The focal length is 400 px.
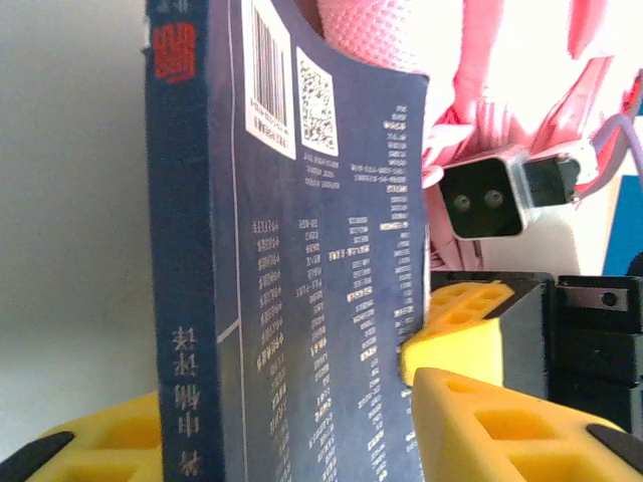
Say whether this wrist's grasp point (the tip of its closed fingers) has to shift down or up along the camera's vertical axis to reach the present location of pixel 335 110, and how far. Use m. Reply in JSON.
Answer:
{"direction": "up", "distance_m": 0.073}

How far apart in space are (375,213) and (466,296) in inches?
2.70

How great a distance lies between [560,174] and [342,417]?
14.2 centimetres

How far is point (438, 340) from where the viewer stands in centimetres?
14.4

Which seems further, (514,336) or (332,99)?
(514,336)

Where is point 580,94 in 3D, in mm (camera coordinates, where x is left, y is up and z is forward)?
(-131, 74, 199)

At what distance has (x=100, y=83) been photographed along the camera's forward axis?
0.375 ft

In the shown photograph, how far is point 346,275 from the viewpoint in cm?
12.0

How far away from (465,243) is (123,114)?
6.85 inches

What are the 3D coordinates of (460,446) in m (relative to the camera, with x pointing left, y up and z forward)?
(-0.022, -0.033, 0.063)

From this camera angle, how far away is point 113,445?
0.063 m

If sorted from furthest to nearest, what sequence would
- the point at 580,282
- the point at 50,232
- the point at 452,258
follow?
the point at 452,258 > the point at 580,282 > the point at 50,232

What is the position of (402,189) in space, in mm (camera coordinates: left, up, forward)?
(-29, 19, 144)

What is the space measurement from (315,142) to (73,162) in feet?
0.229

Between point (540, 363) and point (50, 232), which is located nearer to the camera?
point (50, 232)

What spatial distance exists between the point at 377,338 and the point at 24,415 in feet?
0.356

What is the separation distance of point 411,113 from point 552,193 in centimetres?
8.2

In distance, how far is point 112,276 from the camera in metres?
0.126

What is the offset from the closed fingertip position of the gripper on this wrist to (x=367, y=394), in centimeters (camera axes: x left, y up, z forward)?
(-1.3, -1.5, 3.5)

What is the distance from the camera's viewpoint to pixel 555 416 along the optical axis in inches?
2.62

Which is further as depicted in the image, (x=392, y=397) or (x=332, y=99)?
(x=392, y=397)

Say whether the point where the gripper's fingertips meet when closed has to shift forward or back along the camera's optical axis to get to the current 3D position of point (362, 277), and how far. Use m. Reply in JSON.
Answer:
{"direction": "forward", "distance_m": 0.034}

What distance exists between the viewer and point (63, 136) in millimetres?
109

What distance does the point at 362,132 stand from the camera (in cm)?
12.7

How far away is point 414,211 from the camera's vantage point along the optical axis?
0.149m

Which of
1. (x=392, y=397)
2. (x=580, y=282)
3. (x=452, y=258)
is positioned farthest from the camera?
(x=452, y=258)

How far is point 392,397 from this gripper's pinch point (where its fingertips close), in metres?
0.057
